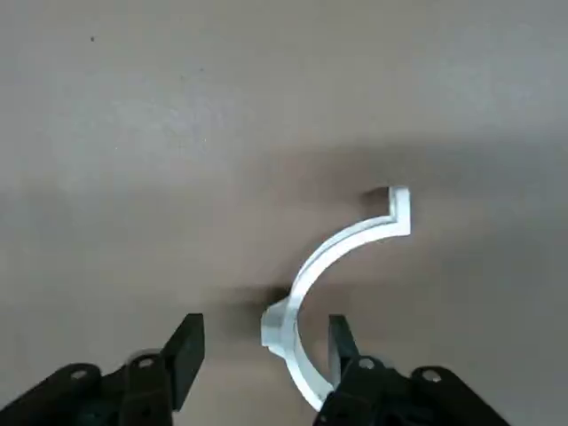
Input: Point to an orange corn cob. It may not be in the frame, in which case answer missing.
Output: missing
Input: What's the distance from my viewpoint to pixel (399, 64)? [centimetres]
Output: 16.1 centimeters
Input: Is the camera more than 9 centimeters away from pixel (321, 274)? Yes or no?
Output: yes
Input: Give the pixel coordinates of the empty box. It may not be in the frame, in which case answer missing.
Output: missing
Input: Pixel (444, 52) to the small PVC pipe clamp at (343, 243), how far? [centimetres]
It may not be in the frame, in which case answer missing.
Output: 10.1 centimeters
